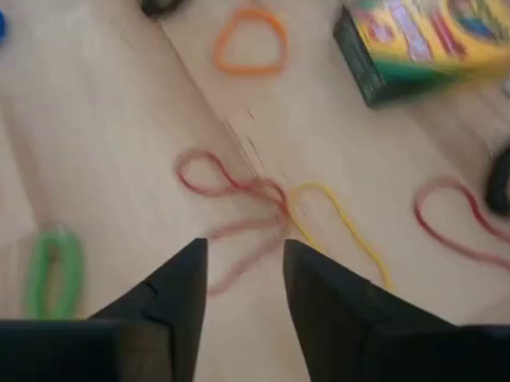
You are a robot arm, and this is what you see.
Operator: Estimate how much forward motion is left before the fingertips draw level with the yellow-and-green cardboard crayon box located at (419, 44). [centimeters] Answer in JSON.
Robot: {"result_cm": 13.8}
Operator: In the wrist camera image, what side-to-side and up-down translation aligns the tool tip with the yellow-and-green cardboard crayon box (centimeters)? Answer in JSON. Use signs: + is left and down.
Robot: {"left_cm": -11.4, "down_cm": -6.8}
